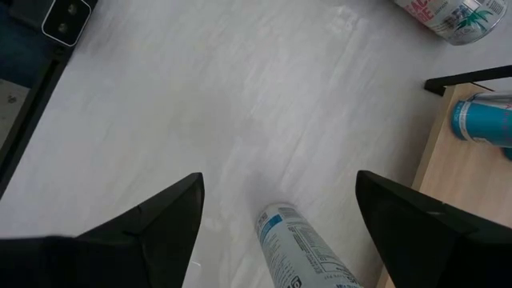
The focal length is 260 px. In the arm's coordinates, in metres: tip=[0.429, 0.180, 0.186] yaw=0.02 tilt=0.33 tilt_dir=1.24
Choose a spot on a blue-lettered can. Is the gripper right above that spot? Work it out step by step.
Blue-lettered can: pixel (482, 113)
Going straight down, the gripper lands at: (244, 152)
Offset right in the picture ≈ 0.220 m
Offset up in the picture ≈ 0.041 m
Picture right, in the arm's axes = (cos(yaw), sin(yaw)) = (cos(0.02), sin(0.02)) = (1.000, 0.020)
Picture up, in the arm's axes = (-sin(yaw), cos(yaw)) = (-0.020, 1.000)
Move = offset right × picture right + offset up × picture up = 0.220 × (1.000, 0.020) + 0.041 × (-0.020, 1.000) = (0.219, 0.045) m
New position = tip + move = (0.429, 0.180) + (0.219, 0.045) = (0.648, 0.225) m
Length of the move = √(0.219² + 0.045²) = 0.224 m
Lined up (within 0.02 m)? 0.224 ≥ 0.02, so no
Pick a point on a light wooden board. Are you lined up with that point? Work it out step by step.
Light wooden board: pixel (465, 169)
Going straight down, the gripper lands at: (244, 152)
Offset right in the picture ≈ 0.242 m
Offset up in the picture ≈ -0.019 m
Picture right, in the arm's axes = (cos(yaw), sin(yaw)) = (cos(0.02), sin(0.02)) = (1.000, 0.020)
Picture up, in the arm's axes = (-sin(yaw), cos(yaw)) = (-0.020, 1.000)
Move = offset right × picture right + offset up × picture up = 0.242 × (1.000, 0.020) + (-0.019) × (-0.020, 1.000) = (0.242, -0.014) m
New position = tip + move = (0.429, 0.180) + (0.242, -0.014) = (0.671, 0.166) m
Length of the move = √(0.242² + (-0.014)²) = 0.242 m
Lined up (within 0.02 m)? 0.242 ≥ 0.02, so no
